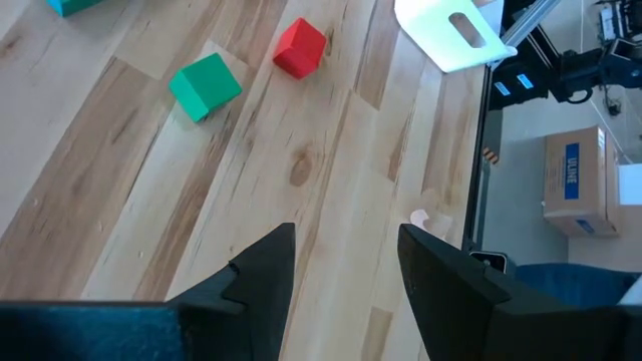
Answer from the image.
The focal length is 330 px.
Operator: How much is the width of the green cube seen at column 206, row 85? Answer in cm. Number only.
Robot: 4.1
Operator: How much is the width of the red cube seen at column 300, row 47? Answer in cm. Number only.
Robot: 3.9
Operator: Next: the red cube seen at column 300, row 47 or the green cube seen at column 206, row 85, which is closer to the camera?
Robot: green cube
